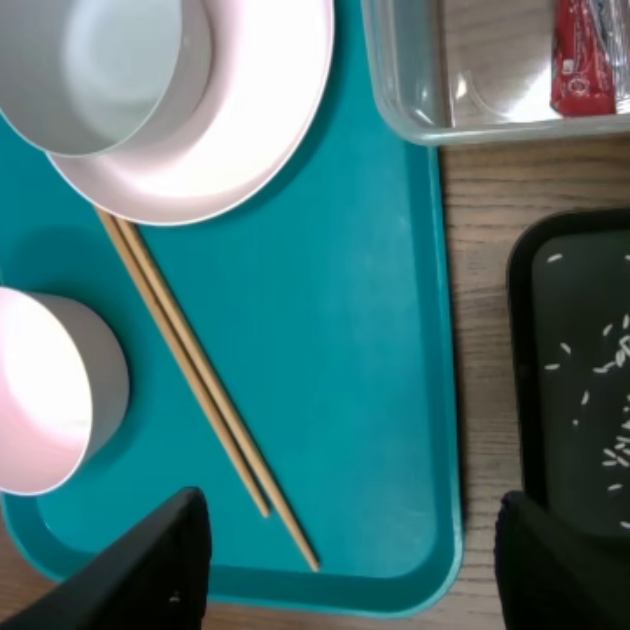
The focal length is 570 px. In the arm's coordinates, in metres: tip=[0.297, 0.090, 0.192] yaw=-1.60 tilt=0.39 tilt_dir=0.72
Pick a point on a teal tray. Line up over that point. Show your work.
Teal tray: at (307, 277)
Where the gripper would land: (460, 325)
Gap right in the picture ≈ -0.081 m
Gap up in the picture ≈ 0.023 m
Picture right, in the arm's axes = (cos(yaw), sin(yaw)) = (cos(-1.60), sin(-1.60)) = (-0.029, -1.000)
Picture up, in the arm's axes = (-sin(yaw), cos(yaw)) = (1.000, -0.029)
Move = gap right × picture right + gap up × picture up = -0.081 × (-0.029, -1.000) + 0.023 × (1.000, -0.029) = (0.025, 0.080) m
Target = tip + move = (0.297, 0.090) + (0.025, 0.080) = (0.322, 0.170) m
Distance to move = √(0.025² + 0.080²) = 0.084 m
Lined up before moving (within 0.02 m)? 0.084 ≥ 0.02, so no
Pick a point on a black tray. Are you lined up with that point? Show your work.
Black tray: at (574, 291)
Where the gripper would land: (460, 325)
Gap right in the picture ≈ 0.053 m
Gap up in the picture ≈ 0.021 m
Picture right, in the arm's axes = (cos(yaw), sin(yaw)) = (cos(-1.60), sin(-1.60)) = (-0.029, -1.000)
Picture up, in the arm's axes = (-sin(yaw), cos(yaw)) = (1.000, -0.029)
Move = gap right × picture right + gap up × picture up = 0.053 × (-0.029, -1.000) + 0.021 × (1.000, -0.029) = (0.019, -0.054) m
Target = tip + move = (0.297, 0.090) + (0.019, -0.054) = (0.316, 0.036) m
Distance to move = √(0.019² + (-0.054)²) = 0.057 m
Lined up (within 0.02 m)? 0.057 ≥ 0.02, so no
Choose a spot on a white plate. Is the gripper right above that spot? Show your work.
White plate: at (174, 182)
Where the gripper would land: (460, 325)
Gap right in the picture ≈ -0.156 m
Gap up in the picture ≈ 0.072 m
Picture right, in the arm's axes = (cos(yaw), sin(yaw)) = (cos(-1.60), sin(-1.60)) = (-0.029, -1.000)
Picture up, in the arm's axes = (-sin(yaw), cos(yaw)) = (1.000, -0.029)
Move = gap right × picture right + gap up × picture up = -0.156 × (-0.029, -1.000) + 0.072 × (1.000, -0.029) = (0.077, 0.154) m
Target = tip + move = (0.297, 0.090) + (0.077, 0.154) = (0.374, 0.244) m
Distance to move = √(0.077² + 0.154²) = 0.172 m
Lined up (within 0.02 m)? 0.172 ≥ 0.02, so no
